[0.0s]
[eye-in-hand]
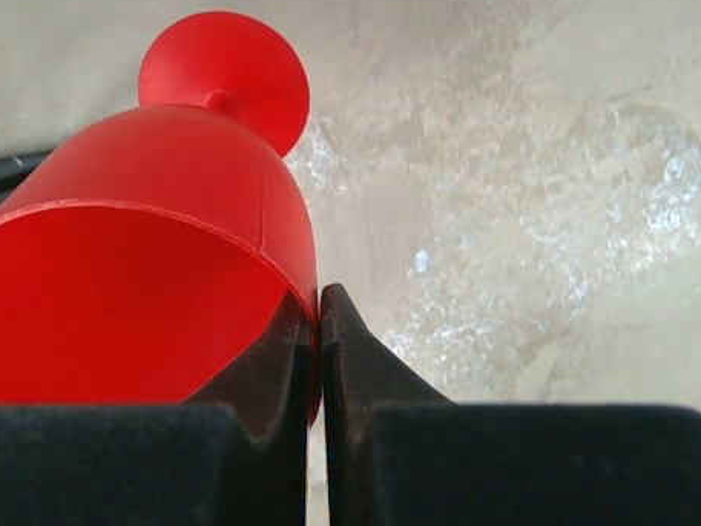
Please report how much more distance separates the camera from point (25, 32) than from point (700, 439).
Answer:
around 14.3 inches
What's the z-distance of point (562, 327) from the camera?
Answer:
around 15.3 inches
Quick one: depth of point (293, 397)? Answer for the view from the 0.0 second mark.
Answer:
around 3.2 inches
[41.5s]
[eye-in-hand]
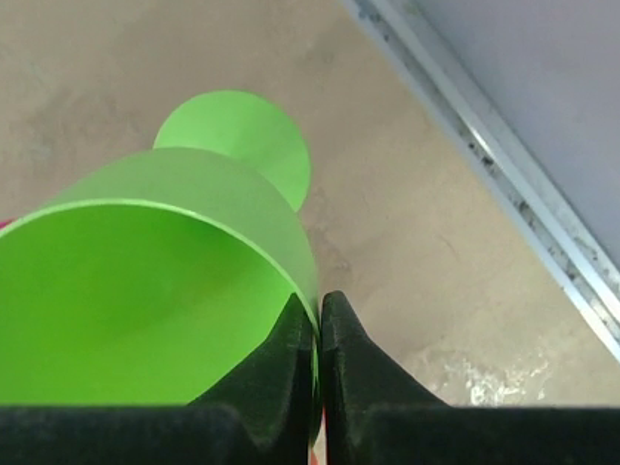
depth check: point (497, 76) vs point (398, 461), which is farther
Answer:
point (497, 76)
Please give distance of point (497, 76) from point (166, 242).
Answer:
around 10.6 inches
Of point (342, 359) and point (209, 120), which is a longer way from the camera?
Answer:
point (209, 120)
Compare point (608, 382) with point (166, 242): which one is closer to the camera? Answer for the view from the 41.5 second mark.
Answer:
point (166, 242)
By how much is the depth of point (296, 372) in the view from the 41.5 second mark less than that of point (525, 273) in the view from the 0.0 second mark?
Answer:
11.4 inches
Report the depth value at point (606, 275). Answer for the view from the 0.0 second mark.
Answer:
around 14.6 inches
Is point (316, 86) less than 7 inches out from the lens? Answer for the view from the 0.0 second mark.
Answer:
nope
